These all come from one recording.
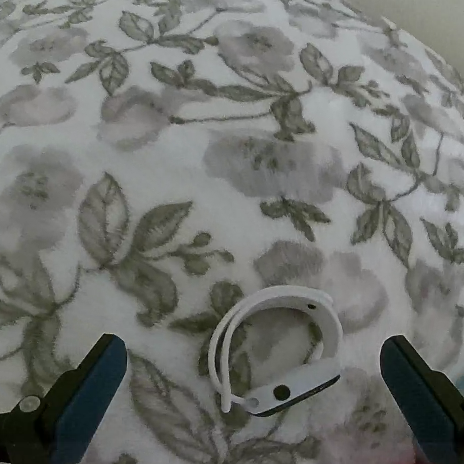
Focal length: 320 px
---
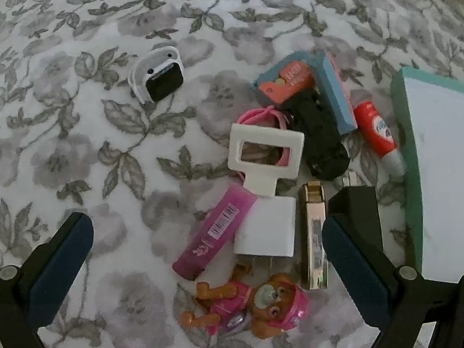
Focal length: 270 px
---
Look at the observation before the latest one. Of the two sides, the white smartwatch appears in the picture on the right.
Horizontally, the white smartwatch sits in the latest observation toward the left.
